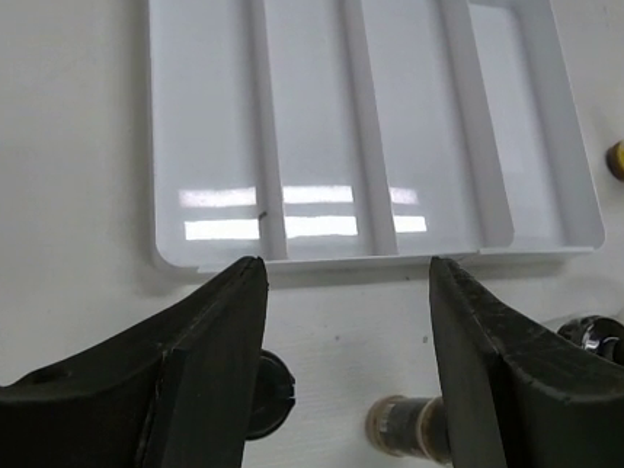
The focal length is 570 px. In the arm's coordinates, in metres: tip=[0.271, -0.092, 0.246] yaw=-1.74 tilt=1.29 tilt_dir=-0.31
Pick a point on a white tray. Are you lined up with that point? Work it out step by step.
White tray: pixel (362, 106)
Spot straight below the gripper: (200, 358)
Gap right in the image ≈ 0.104 m
Gap up in the image ≈ 0.196 m
Image right, in the arm's axes = (cos(yaw), sin(yaw)) = (cos(-1.74), sin(-1.74)) = (-0.168, -0.986)
Image up, in the arm's axes = (-sin(yaw), cos(yaw)) = (0.986, -0.168)
Move = gap right × image right + gap up × image up = 0.104 × (-0.168, -0.986) + 0.196 × (0.986, -0.168) = (0.176, -0.135) m
New position = tip + move = (0.271, -0.092) + (0.176, -0.135) = (0.447, -0.227) m
Distance to move = √(0.176² + (-0.135)²) = 0.222 m
Lined up (within 0.02 m)? 0.222 ≥ 0.02, so no
